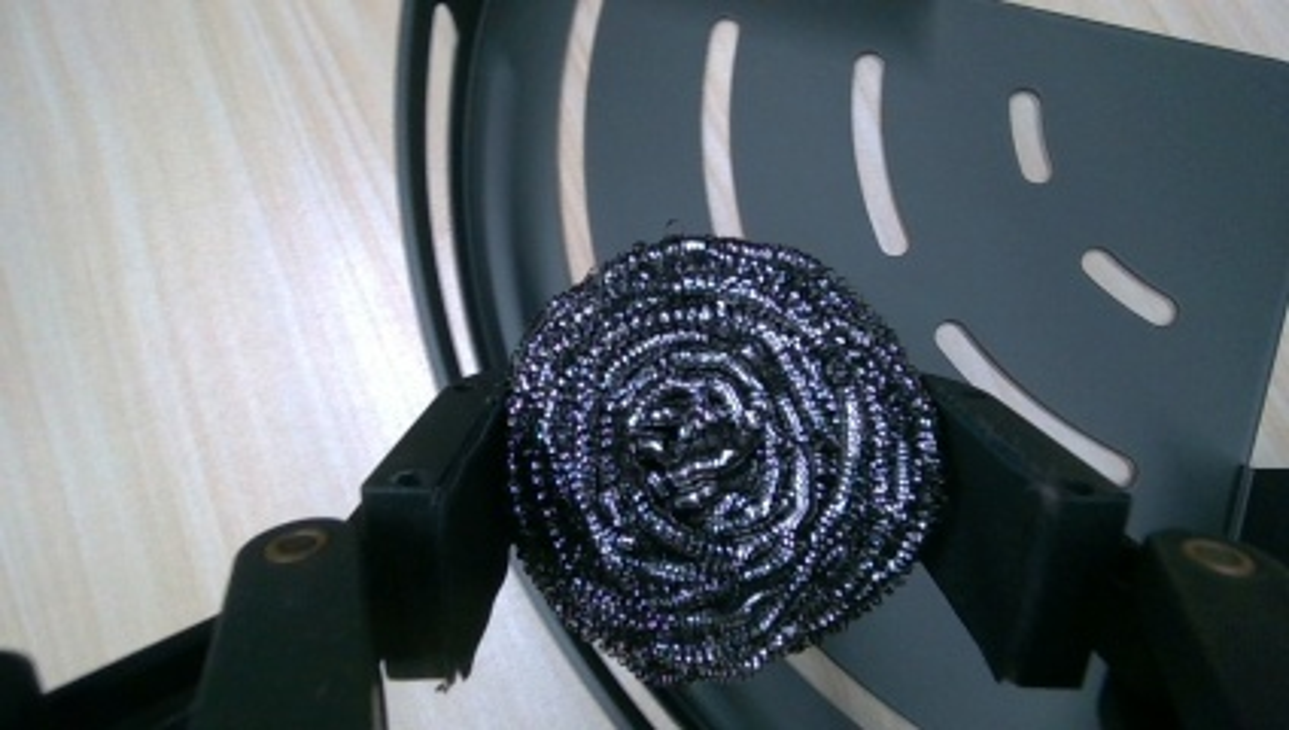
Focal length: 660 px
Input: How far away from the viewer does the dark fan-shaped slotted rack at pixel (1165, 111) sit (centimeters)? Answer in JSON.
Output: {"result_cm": 16.4}
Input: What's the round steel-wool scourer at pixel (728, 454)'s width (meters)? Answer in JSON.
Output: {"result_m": 0.049}
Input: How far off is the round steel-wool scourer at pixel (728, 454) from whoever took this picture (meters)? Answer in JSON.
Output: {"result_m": 0.069}
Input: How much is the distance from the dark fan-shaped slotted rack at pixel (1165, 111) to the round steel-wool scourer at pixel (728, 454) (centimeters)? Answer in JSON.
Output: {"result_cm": 17.1}
